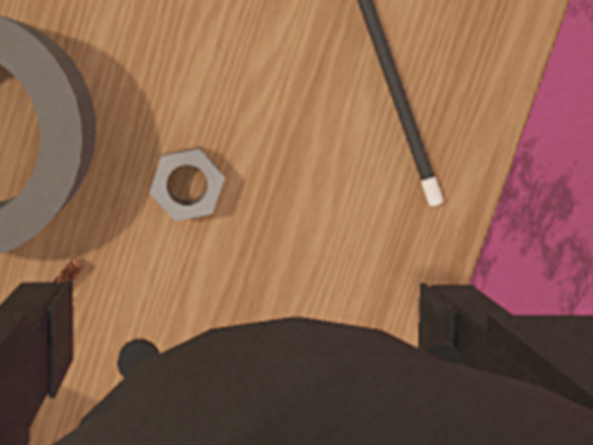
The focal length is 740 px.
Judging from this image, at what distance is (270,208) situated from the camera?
1.237 feet

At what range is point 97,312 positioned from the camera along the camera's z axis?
1.232 feet

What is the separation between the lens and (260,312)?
38.7 cm

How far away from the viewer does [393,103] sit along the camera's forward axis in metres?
0.38

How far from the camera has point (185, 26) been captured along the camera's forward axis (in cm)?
35.3

